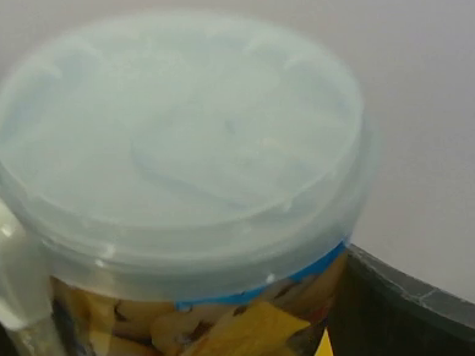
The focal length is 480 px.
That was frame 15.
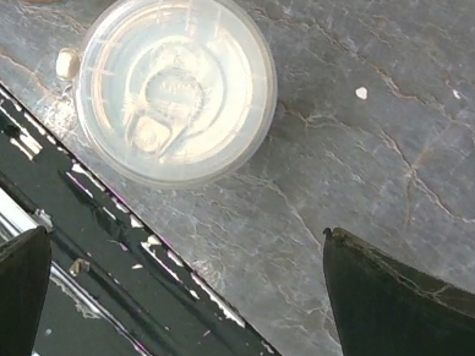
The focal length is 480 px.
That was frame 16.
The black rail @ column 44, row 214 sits 0.183 m from the gripper's fingertips.
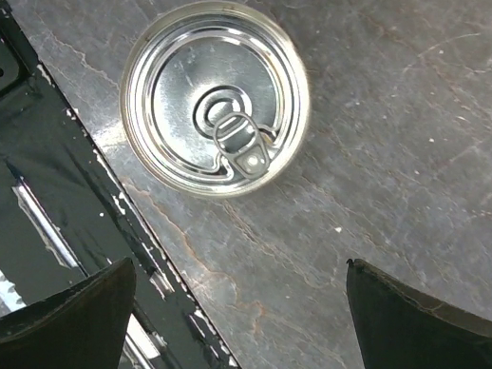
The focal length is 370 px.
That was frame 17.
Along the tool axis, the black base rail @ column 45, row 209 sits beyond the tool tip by 0.105 m.
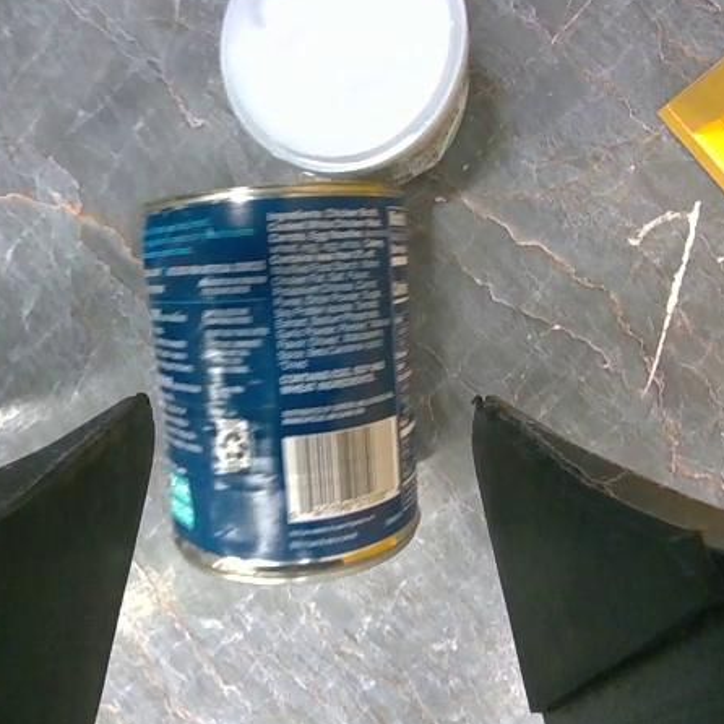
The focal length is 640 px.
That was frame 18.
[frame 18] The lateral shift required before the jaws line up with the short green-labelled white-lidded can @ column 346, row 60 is 0.010 m right.
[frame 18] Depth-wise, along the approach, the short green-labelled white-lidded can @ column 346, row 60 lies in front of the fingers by 0.083 m.
